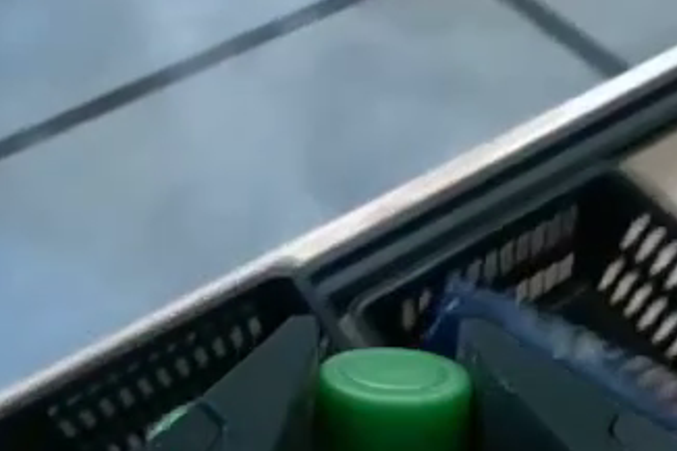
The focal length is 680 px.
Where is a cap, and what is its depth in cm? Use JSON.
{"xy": [391, 393], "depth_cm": 8.5}
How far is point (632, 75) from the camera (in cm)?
31.7
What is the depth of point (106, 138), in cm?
158.1
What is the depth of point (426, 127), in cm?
148.0
